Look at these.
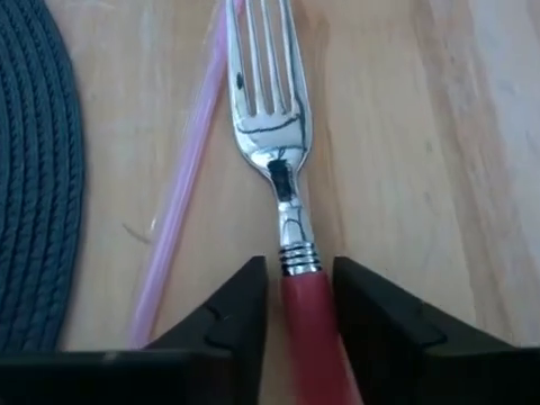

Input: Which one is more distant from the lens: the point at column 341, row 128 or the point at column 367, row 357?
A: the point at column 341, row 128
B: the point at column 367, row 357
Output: A
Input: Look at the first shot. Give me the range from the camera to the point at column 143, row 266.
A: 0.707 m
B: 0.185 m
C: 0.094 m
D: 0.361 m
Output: C
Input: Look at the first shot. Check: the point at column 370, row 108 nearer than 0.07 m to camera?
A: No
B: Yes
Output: A
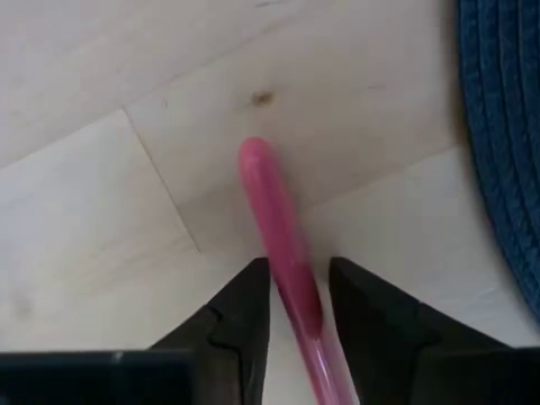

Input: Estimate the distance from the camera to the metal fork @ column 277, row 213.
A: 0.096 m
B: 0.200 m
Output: A
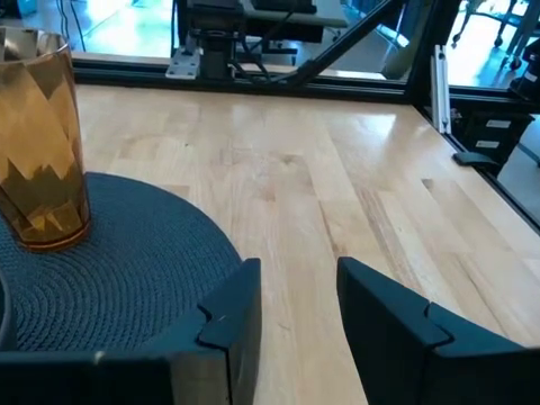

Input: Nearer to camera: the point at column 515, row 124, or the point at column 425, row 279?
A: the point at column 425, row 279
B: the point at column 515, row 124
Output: A
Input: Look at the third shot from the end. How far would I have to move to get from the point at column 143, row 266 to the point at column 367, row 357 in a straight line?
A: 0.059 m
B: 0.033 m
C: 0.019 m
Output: A
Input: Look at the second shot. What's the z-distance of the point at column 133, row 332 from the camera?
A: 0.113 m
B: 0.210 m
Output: A
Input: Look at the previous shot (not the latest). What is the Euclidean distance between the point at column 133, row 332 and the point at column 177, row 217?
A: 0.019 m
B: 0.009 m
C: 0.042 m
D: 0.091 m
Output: C
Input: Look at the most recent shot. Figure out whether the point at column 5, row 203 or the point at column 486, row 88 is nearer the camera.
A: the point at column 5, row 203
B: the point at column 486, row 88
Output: A
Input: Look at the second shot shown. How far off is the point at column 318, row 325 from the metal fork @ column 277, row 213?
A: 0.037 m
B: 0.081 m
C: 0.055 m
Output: A
